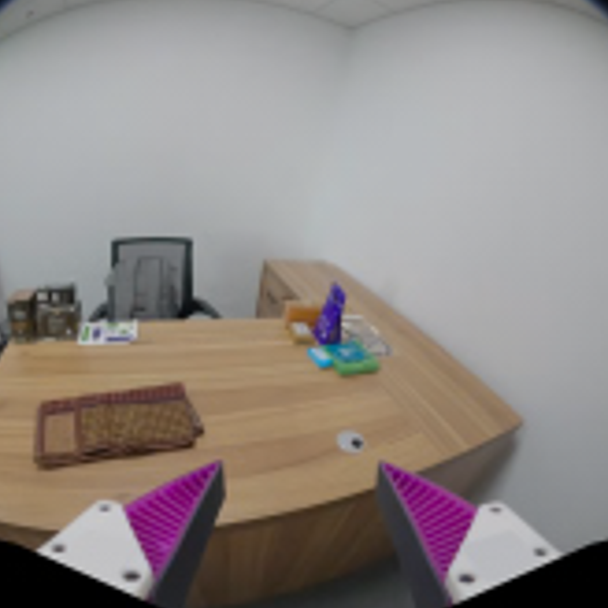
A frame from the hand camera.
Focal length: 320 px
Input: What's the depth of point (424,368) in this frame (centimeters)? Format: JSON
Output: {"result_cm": 104.9}
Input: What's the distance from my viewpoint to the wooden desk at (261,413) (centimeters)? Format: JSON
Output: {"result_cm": 70.4}
